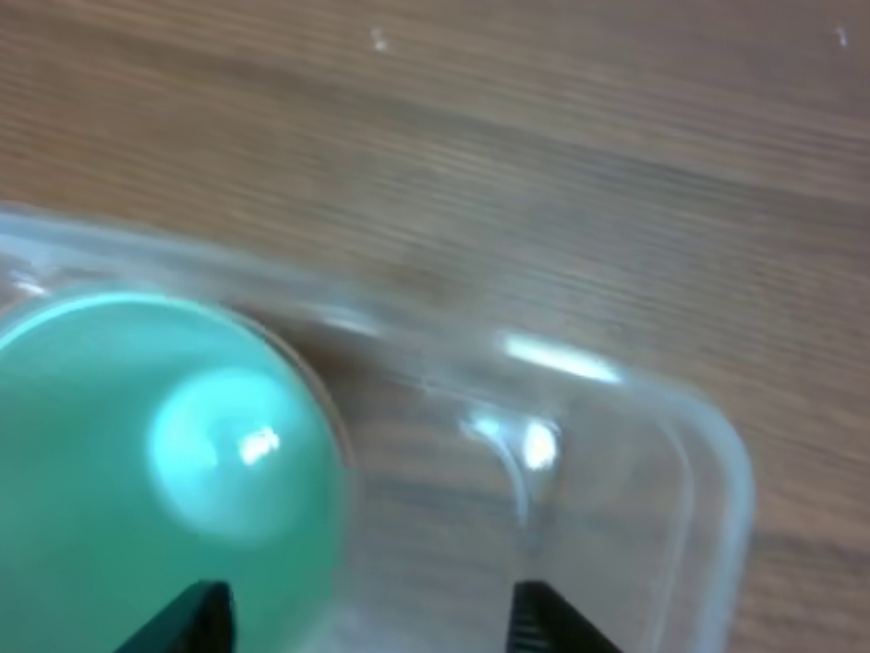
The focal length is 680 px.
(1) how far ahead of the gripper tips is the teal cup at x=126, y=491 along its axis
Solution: 5.5 cm
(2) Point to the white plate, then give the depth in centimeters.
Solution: white plate not visible
